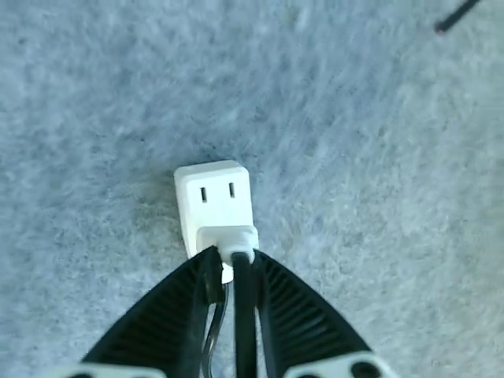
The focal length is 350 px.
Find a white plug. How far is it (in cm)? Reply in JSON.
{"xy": [214, 200], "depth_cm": 15.2}
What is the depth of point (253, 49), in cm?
15.4
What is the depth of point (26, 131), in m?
0.136
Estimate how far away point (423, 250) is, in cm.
22.0
